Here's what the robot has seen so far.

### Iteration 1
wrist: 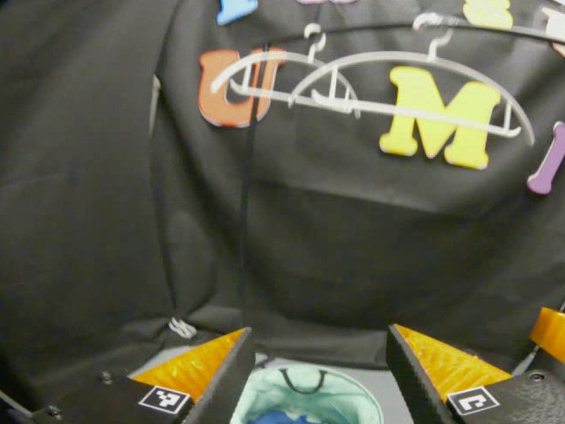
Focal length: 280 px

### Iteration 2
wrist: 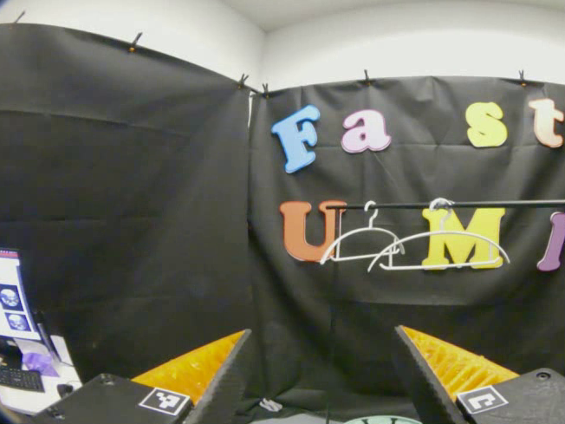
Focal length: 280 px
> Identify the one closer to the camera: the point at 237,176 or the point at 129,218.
the point at 129,218
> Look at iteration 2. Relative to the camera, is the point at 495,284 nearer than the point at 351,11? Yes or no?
yes
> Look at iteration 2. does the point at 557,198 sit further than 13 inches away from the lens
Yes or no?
yes
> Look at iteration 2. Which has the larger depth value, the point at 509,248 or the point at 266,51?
the point at 266,51
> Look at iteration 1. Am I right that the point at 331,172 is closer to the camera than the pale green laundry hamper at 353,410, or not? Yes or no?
no
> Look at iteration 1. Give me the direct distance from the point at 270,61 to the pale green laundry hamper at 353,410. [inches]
around 39.4 inches
